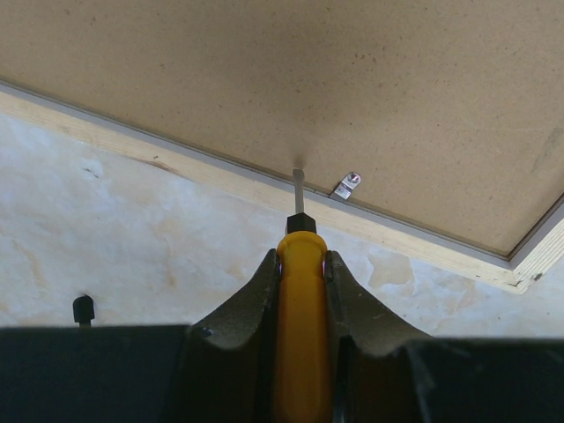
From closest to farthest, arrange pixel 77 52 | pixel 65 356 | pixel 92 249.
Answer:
pixel 65 356 → pixel 77 52 → pixel 92 249

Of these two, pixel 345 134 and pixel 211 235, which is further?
pixel 211 235

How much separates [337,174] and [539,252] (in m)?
0.11

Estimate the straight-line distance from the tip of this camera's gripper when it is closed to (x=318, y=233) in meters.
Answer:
0.09

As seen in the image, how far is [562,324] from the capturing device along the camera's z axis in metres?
0.23

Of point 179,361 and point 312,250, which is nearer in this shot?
point 179,361

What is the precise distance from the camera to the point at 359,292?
100mm

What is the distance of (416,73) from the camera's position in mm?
160

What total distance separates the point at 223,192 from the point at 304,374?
162 mm

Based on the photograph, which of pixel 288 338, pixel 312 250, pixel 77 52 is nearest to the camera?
pixel 288 338

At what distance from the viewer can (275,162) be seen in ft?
0.68

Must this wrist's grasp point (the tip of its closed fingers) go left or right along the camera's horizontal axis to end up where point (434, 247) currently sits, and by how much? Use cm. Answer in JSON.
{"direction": "right", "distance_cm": 7.3}

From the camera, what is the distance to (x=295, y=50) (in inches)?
6.61

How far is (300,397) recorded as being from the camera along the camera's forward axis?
8.5 centimetres

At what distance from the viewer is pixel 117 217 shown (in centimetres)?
27.6

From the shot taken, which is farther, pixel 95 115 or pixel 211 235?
pixel 211 235

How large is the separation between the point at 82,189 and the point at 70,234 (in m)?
0.05

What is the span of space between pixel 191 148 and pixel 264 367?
0.17m

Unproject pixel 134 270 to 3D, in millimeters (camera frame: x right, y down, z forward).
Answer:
(-116, 47, 309)

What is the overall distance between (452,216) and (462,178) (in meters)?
0.02

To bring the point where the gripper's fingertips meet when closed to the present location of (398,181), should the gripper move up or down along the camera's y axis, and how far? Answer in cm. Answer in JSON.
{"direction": "up", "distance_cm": 3.5}

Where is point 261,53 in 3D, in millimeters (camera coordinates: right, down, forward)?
(-9, -72, 173)

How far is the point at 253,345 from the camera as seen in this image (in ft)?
0.21

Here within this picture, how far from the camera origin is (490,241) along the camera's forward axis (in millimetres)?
200

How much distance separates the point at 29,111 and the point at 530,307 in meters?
0.32

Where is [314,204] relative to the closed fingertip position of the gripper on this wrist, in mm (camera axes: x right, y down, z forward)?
(8, -23, 56)

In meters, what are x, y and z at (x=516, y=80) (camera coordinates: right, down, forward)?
(0.097, -0.054, 0.150)
